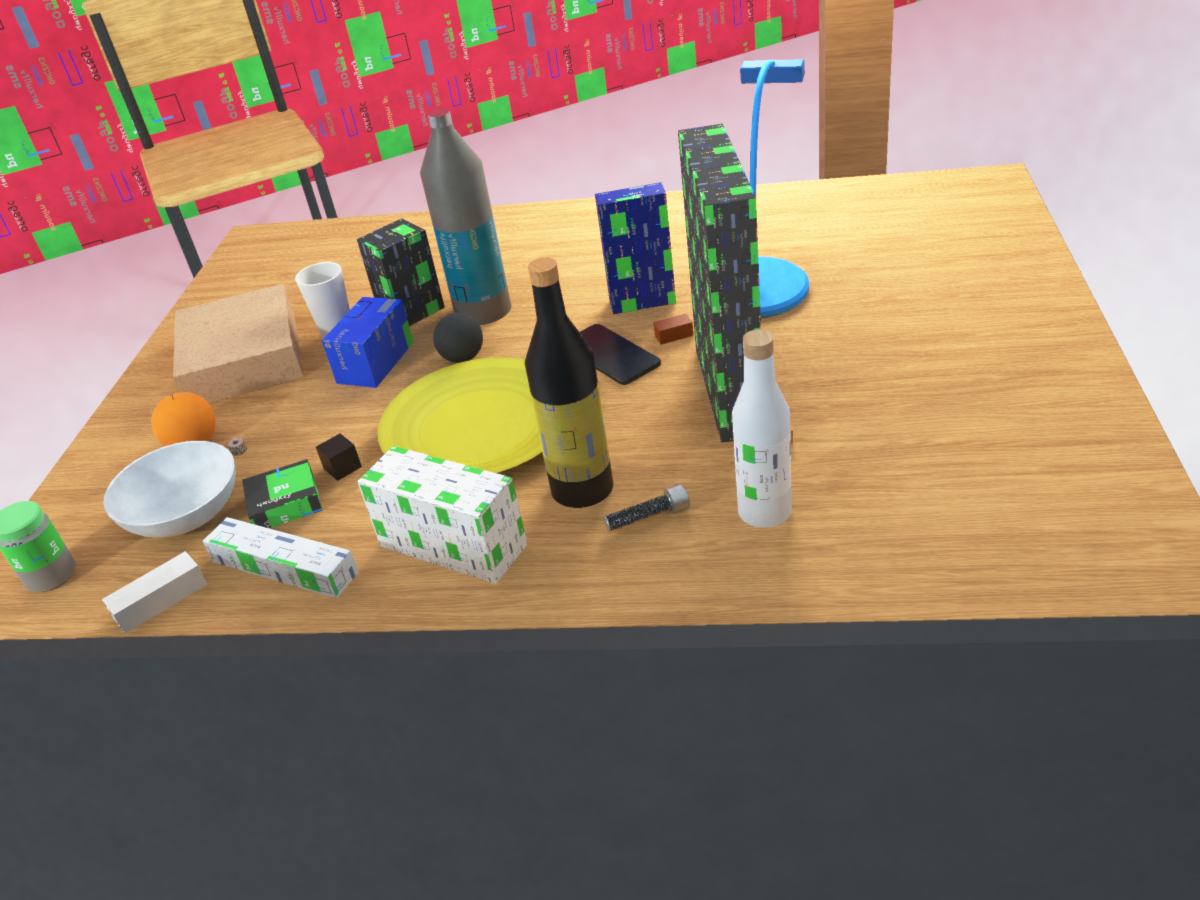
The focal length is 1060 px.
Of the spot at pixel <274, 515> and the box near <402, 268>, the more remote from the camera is the box near <402, 268>.
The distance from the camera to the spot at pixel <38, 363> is 3.0 metres.
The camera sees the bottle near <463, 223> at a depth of 1.5 metres.
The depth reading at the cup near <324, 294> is 1.5 metres.
